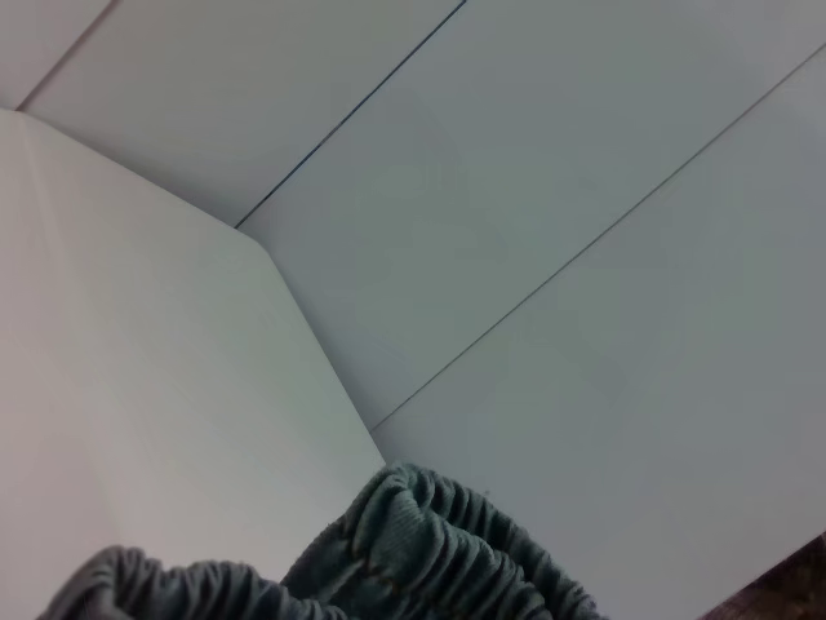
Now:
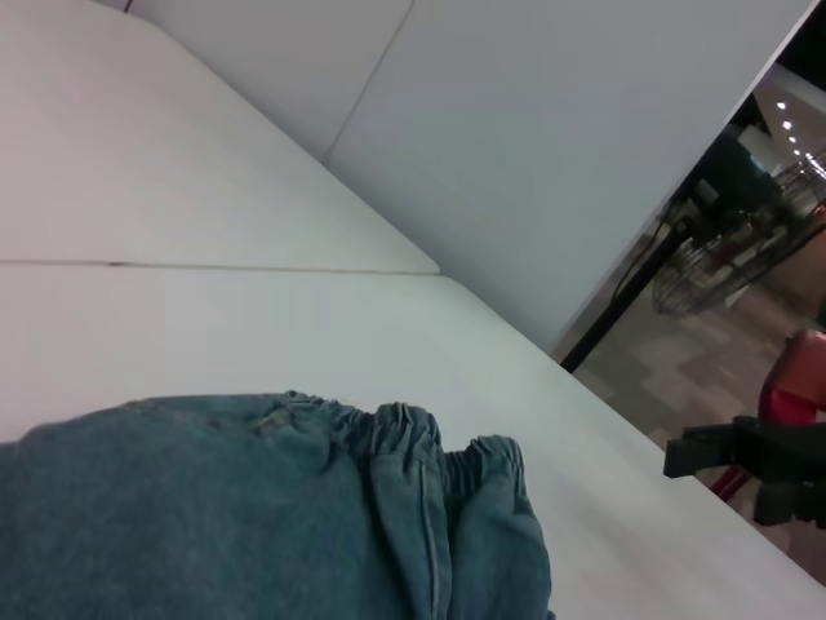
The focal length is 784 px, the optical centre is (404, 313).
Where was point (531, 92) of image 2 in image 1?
[588, 450]
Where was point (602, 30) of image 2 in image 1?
[675, 419]
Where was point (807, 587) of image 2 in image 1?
out of view
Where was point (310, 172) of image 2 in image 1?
[347, 450]
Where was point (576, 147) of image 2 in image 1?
[621, 524]
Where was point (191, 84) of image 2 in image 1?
[263, 326]
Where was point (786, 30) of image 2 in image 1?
out of view
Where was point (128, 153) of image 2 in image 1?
[165, 438]
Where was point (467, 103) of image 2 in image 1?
[522, 434]
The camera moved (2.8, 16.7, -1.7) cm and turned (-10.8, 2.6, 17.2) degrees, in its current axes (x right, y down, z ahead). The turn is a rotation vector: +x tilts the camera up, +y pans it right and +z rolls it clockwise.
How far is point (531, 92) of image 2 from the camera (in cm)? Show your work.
In image 1: (588, 450)
Lens distortion: small
Corrected for the turn = (588, 450) rotated by (10.8, -2.6, -17.2) degrees = (560, 248)
Disparity in y = 248 - 92 = 156 px
Pixels from centre = 248 - 313 = -65 px
Depth = (focal length * move down - pixels from centre * move ahead) / disparity = (784 * 16.7 - (-65) * (-1.7)) / 156 = (13092.8 - 110.5) / 156 = 12982.3 / 156 = 83.2 cm
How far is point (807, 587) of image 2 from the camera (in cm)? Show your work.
In image 1: out of view, so can't triangulate
Depth ≈ 67.2 cm
